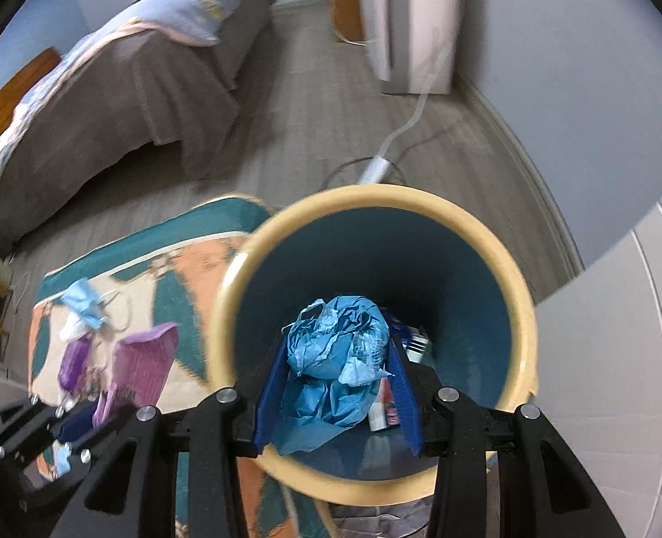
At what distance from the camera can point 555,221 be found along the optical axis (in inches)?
16.79

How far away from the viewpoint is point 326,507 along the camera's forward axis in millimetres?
209

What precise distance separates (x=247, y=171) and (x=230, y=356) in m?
0.59

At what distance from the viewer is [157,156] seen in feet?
2.61

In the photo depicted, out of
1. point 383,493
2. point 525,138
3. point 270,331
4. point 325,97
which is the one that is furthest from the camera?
point 325,97

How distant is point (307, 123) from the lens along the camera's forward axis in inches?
28.68

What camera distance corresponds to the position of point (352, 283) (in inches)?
13.16

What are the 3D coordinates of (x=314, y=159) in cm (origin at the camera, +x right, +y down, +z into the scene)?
(-4.3, -27.2, 65.1)

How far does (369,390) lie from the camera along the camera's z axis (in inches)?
4.10

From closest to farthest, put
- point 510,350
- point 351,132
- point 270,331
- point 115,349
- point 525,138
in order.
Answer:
point 115,349 < point 510,350 < point 270,331 < point 525,138 < point 351,132

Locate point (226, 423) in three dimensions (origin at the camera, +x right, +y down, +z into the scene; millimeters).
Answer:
(-29, 42, 64)

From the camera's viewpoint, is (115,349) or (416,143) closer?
(115,349)

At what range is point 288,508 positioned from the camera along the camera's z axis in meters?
0.17

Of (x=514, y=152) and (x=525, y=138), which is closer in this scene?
(x=525, y=138)

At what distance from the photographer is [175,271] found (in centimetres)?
26.9

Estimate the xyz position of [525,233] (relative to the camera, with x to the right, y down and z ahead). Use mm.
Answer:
(418, -79, 489)

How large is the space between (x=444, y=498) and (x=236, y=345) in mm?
199

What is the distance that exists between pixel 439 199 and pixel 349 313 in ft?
0.54

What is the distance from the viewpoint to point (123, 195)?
73.9 centimetres

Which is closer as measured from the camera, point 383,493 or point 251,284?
point 383,493

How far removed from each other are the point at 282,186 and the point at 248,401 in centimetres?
60.3

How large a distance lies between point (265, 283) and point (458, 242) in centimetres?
17.8

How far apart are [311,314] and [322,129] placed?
28.17 inches
